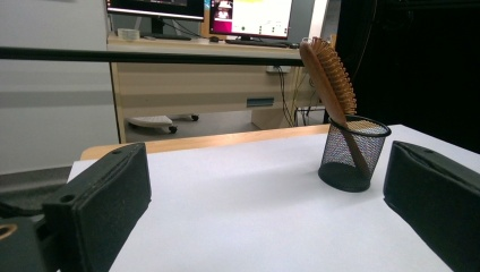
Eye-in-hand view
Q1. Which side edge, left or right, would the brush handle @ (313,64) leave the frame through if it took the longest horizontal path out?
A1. left

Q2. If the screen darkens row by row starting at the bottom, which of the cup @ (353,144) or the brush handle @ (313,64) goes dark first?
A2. the cup

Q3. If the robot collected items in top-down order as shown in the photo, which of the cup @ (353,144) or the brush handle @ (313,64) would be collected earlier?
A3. the brush handle

